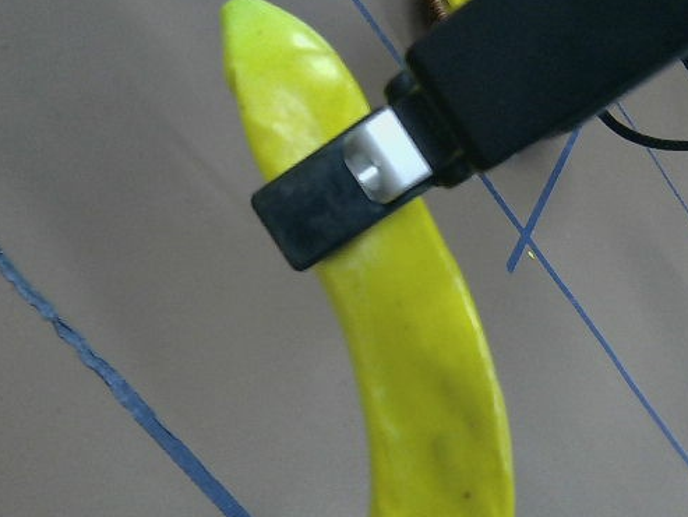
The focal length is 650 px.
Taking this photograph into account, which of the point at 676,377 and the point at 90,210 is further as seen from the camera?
the point at 676,377

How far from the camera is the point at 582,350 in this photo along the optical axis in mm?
632

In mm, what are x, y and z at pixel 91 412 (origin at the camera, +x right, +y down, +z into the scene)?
(-122, 75, 312)

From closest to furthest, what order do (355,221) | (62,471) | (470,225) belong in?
(355,221) → (62,471) → (470,225)

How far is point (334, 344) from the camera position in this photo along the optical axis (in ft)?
1.41

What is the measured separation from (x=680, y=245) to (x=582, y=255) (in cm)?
28.3

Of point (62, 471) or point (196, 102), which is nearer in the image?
point (62, 471)

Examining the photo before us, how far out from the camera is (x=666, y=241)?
864 millimetres

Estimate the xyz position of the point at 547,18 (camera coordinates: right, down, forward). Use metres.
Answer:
(0.037, -0.043, 0.117)

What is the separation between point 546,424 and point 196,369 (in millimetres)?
329

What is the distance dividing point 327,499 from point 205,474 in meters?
0.08

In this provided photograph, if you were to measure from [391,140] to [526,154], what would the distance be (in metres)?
0.59

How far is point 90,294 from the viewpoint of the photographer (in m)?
0.33

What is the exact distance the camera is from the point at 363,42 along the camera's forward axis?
561 mm

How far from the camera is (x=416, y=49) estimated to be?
0.416 feet

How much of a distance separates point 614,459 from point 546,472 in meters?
0.11

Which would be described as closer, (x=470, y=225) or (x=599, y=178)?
(x=470, y=225)

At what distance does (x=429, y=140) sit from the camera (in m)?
0.13

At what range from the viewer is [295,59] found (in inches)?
6.05

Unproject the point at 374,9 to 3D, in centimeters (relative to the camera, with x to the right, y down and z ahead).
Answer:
(2.8, -22.6, 58.9)

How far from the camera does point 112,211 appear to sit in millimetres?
354

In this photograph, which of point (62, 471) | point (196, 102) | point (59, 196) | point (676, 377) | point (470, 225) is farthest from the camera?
point (676, 377)

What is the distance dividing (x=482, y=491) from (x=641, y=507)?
557mm
